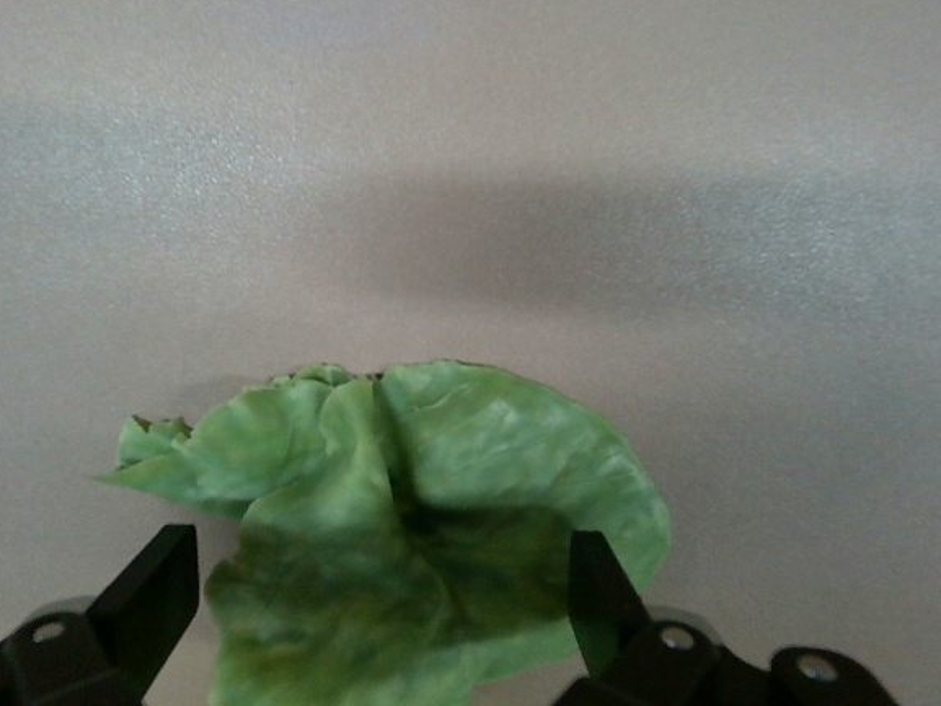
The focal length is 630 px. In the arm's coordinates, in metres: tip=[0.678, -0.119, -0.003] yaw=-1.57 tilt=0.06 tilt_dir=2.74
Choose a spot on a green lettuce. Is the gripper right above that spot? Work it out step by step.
Green lettuce: at (410, 501)
Going straight down, the gripper lands at: (384, 560)
Error right in the image ≈ 0.008 m
Error up in the image ≈ 0.023 m
Image right, in the arm's axes = (cos(yaw), sin(yaw)) = (cos(-1.57), sin(-1.57)) = (0.001, -1.000)
Image up, in the arm's axes = (-sin(yaw), cos(yaw)) = (1.000, 0.001)
Move = error right * image right + error up * image up = 0.008 * (0.001, -1.000) + 0.023 * (1.000, 0.001) = (0.023, -0.008) m
Target = tip + move = (0.678, -0.119) + (0.023, -0.008) = (0.701, -0.127) m
Distance to move = sqrt(0.023^2 + (-0.008)^2) = 0.024 m
Lined up (within 0.02 m)? 0.024 >= 0.02, so no
